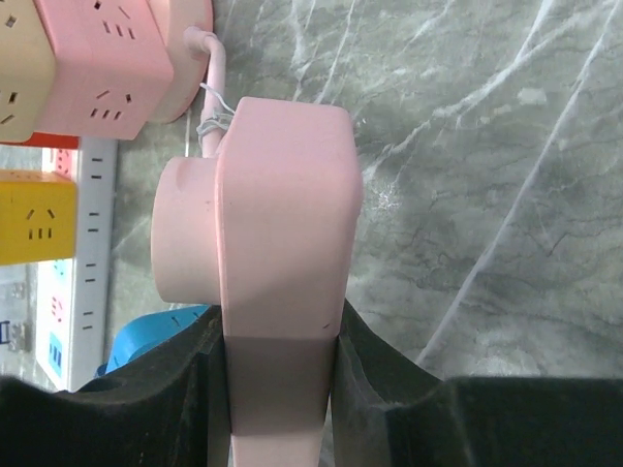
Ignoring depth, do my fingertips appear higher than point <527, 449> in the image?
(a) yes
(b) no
(a) yes
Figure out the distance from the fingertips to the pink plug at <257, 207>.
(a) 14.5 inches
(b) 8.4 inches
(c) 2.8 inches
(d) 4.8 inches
(c) 2.8 inches
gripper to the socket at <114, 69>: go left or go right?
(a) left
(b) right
(a) left
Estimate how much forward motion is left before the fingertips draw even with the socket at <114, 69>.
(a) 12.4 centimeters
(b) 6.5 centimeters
(a) 12.4 centimeters
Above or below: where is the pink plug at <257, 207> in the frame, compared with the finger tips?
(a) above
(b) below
(a) above
